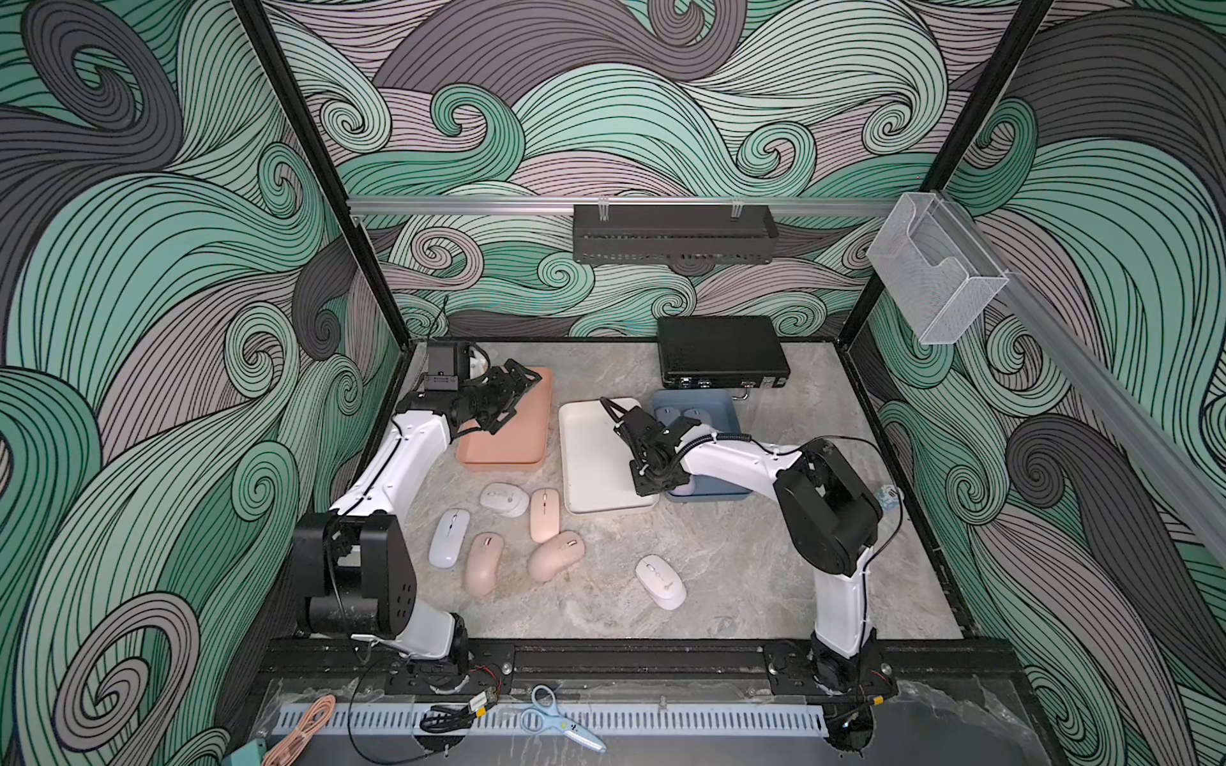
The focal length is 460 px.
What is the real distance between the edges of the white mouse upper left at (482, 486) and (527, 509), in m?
0.110
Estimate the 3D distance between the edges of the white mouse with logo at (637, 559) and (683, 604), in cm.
10.7
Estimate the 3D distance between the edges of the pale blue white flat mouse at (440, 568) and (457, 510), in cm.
10.6
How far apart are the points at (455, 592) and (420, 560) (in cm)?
9.4
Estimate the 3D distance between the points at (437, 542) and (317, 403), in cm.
36.1
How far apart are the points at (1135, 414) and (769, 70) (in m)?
0.724
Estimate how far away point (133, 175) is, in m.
0.559
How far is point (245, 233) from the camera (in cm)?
73.1
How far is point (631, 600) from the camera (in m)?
0.822
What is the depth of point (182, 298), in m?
0.622
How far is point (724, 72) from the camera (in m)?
0.802
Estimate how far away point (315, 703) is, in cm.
71.0
